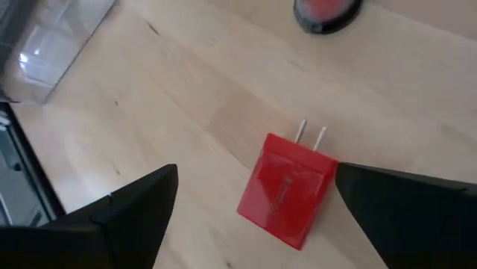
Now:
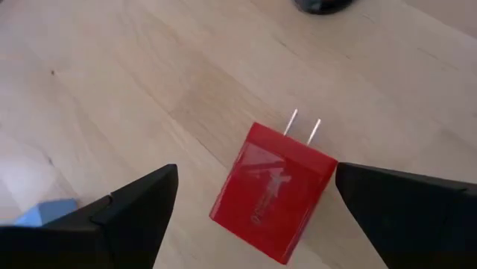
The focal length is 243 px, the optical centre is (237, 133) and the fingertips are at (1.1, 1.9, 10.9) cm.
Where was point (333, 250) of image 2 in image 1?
[347, 241]
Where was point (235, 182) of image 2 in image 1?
[255, 184]
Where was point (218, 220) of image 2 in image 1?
[243, 214]
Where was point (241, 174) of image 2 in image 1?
[260, 177]
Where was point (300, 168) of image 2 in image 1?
[307, 170]
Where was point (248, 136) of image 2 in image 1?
[264, 145]
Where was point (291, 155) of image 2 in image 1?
[299, 159]
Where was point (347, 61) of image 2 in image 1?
[350, 72]
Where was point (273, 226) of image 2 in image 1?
[288, 219]
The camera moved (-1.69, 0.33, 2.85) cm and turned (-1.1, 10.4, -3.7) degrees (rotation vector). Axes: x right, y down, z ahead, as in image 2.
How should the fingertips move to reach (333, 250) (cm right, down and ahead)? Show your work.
Match in image 1: (347, 241)
Lens distortion: small
Corrected for the turn = (347, 241) rotated by (1.1, -10.4, 3.7) degrees = (290, 234)
Disparity in x = 290 - 333 = -43 px
Pixels from centre = 290 - 237 = 53 px
Depth = (focal length * move right - pixels from centre * move ahead) / disparity = (243 * (-1.69) - 53 * 2.85) / (-43) = (-410.67 - 151.05) / (-43) = -561.72 / (-43) = 13.1 cm
Right of the camera = (x - centre x) * depth / focal length = (333 - 237) * 13.1 / 243 = 5.2 cm
Down from the camera = (y - centre y) * depth / focal length = (250 - 133) * 13.1 / 243 = 6.3 cm
Offset = (right, down, depth) - fingertips = (5.2, 6.3, 13.1) - (1.1, 1.9, 10.9) = (4.1, 4.4, 2.2) cm
Between the fingers? no
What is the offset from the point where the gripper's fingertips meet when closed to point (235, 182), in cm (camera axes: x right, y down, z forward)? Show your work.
Match in image 1: (255, 184)
Lens distortion: small
Corrected for the turn = (255, 184) rotated by (1.1, -10.4, 3.7) degrees = (208, 179)
Disparity in x = 208 - 235 = -27 px
Pixels from centre = 208 - 237 = -29 px
Depth = (focal length * move right - pixels from centre * move ahead) / disparity = (243 * (-1.69) - (-29) * 2.85) / (-27) = (-410.67 - (-82.65)) / (-27) = -328.02 / (-27) = 12.1 cm
Right of the camera = (x - centre x) * depth / focal length = (235 - 237) * 12.1 / 243 = -0.1 cm
Down from the camera = (y - centre y) * depth / focal length = (182 - 133) * 12.1 / 243 = 2.4 cm
Offset = (right, down, depth) - fingertips = (-0.1, 2.4, 12.1) - (1.1, 1.9, 10.9) = (-1.2, 0.5, 1.2) cm
Between the fingers? maybe
